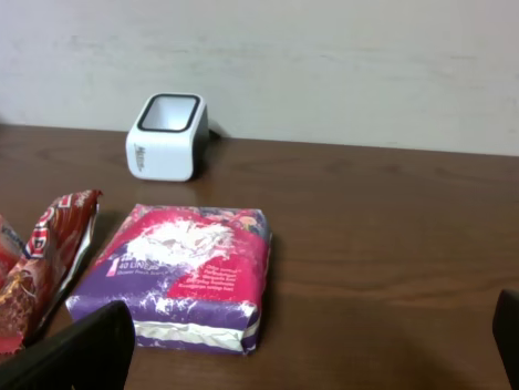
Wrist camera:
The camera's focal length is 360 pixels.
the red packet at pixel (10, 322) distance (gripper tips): 0.270 m
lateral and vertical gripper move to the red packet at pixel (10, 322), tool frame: left 0.212 m; down 0.116 m
